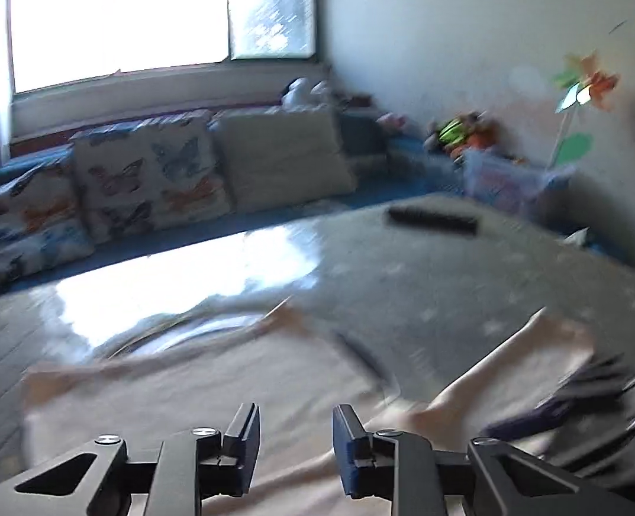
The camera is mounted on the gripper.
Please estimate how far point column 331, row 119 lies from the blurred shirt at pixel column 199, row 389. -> 1.97m.
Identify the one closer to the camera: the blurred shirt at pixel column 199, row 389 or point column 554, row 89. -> The blurred shirt at pixel column 199, row 389.
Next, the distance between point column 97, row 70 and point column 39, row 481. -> 2.84m.
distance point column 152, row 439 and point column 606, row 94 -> 1.84m.
